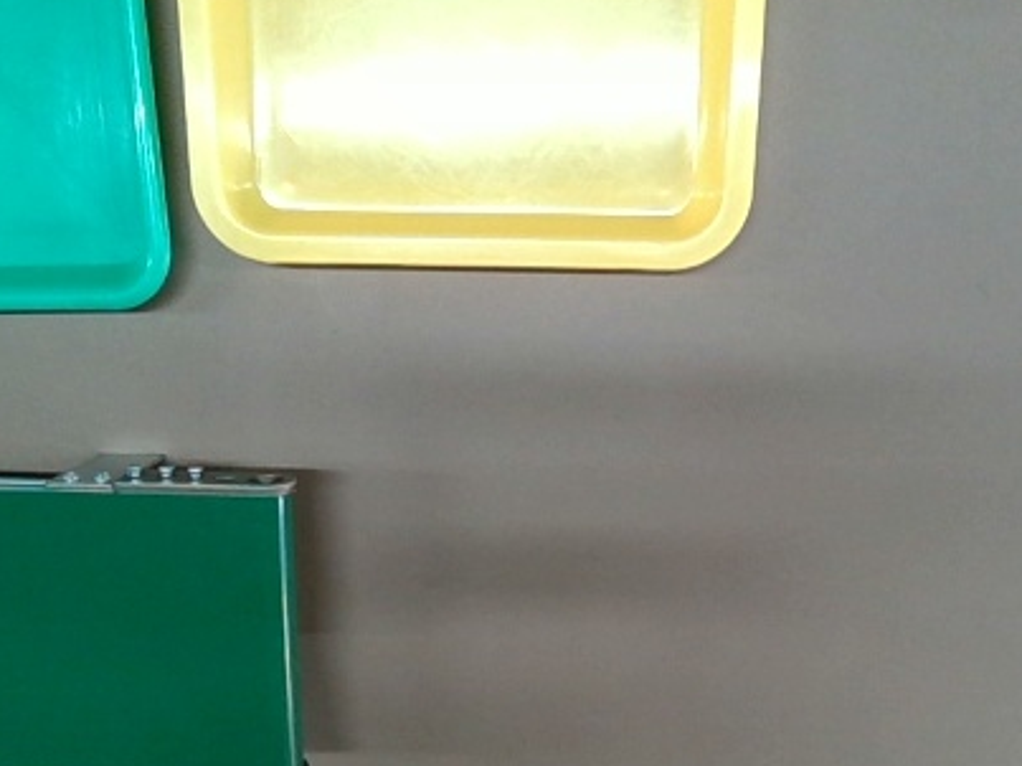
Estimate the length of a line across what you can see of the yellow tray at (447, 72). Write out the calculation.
True span ≈ 26.3 cm
Opposite edges: (186, 76), (756, 76)
Span in pixels = 756 - 186 = 570 px
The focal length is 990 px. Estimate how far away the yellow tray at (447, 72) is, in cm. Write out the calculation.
Distance = focal length * true span / span in pixels = 990 * 26.3 / 570 = 45.7 cm
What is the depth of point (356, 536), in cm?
53.3
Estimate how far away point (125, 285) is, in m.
0.480
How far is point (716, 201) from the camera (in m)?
0.468
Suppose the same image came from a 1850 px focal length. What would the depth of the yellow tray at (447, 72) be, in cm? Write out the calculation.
Distance = focal length * true span / span in pixels = 1850 * 26.3 / 570 = 85.4 cm
